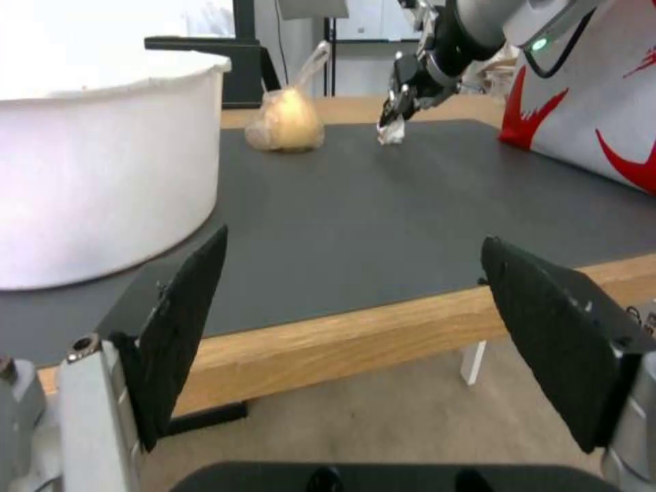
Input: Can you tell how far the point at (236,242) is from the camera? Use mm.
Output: About 254 mm.
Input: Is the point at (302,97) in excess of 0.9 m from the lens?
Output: No
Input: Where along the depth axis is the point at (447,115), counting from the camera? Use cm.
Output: Maybe 65.7 cm.
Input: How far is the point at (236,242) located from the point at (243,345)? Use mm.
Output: 90 mm or so.
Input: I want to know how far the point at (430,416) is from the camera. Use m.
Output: Roughly 1.102 m from the viewpoint.
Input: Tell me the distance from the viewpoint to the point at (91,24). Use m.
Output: Maybe 0.638 m.
